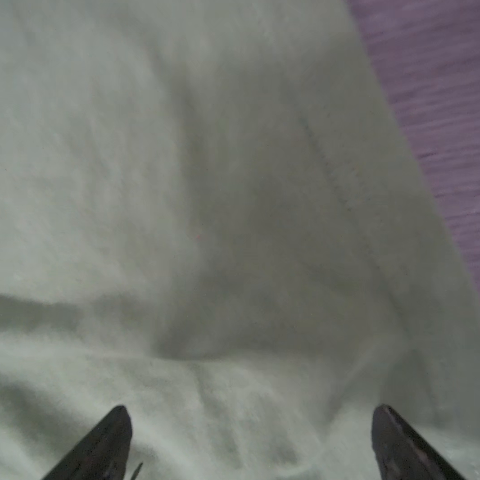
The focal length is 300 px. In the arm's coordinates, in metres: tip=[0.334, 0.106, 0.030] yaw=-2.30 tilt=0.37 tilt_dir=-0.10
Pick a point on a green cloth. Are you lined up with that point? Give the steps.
Green cloth: pixel (138, 215)
Going straight down, the gripper lands at: (264, 388)
Offset right in the image ≈ -0.040 m
Offset up in the image ≈ 0.058 m
Image right, in the arm's axes = (cos(yaw), sin(yaw)) = (cos(-2.30), sin(-2.30)) = (-0.666, -0.746)
Image up, in the arm's axes = (-sin(yaw), cos(yaw)) = (0.746, -0.666)
Move = offset right × image right + offset up × image up = -0.040 × (-0.666, -0.746) + 0.058 × (0.746, -0.666) = (0.070, -0.009) m
New position = tip + move = (0.334, 0.106) + (0.070, -0.009) = (0.404, 0.097) m
Length of the move = √(0.070² + (-0.009)²) = 0.071 m
Lined up (within 0.02 m)? 0.071 ≥ 0.02, so no
